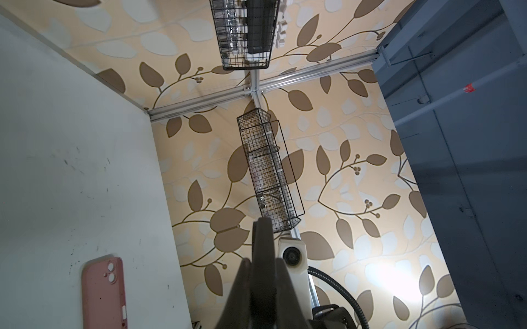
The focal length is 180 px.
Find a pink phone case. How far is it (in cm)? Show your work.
Position in the image: (103, 274)
Edge pixels: (82, 294), (124, 292)
Apparent span = √((124 − 82)² + (294 − 292)²) = 42 px
Real span ≈ 7.5 cm
Depth = focal length × real span / apparent span = 180 × 7.5 / 42 = 32.1 cm
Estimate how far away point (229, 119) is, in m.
0.753
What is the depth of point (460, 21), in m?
2.094
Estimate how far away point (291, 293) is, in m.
0.069
